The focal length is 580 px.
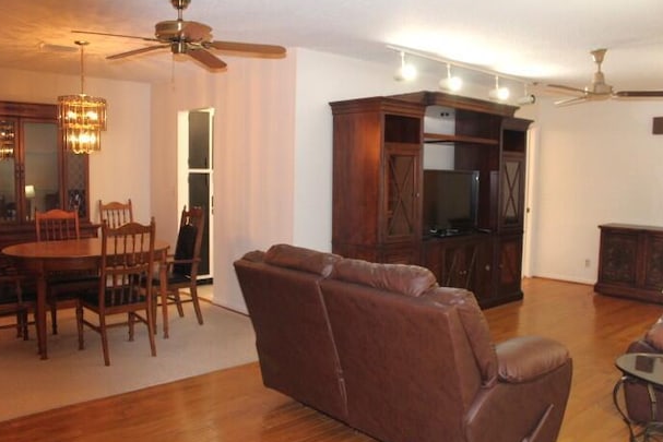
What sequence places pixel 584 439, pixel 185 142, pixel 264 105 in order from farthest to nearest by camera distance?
pixel 185 142
pixel 264 105
pixel 584 439

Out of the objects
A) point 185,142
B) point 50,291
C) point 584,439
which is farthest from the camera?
point 185,142

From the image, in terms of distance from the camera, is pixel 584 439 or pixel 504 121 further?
pixel 504 121

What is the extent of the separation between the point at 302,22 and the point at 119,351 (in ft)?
9.37

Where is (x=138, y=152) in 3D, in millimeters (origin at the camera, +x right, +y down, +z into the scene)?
(-2385, -849, 7144)

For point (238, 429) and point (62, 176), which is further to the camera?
point (62, 176)

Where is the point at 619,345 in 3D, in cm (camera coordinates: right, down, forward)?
(244, 105, 488)

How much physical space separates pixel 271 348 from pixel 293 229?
1935 mm

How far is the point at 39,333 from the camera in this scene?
4.27m

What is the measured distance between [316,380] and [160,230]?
458 cm

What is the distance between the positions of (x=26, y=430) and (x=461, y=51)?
14.3 feet

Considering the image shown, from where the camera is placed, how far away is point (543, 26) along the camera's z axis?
4264mm

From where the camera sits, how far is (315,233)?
530 cm

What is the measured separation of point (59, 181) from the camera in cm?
618

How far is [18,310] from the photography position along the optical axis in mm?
4237

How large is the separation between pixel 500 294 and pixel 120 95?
498cm

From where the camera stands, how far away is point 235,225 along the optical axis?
19.0ft

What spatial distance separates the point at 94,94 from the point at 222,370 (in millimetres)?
4102

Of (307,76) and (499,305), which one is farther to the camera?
(499,305)

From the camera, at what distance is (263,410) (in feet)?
11.2

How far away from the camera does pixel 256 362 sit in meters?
4.30

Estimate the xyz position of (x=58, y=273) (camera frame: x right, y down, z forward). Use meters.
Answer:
(-2.31, 0.44, 4.90)

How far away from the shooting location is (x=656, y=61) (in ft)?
17.9
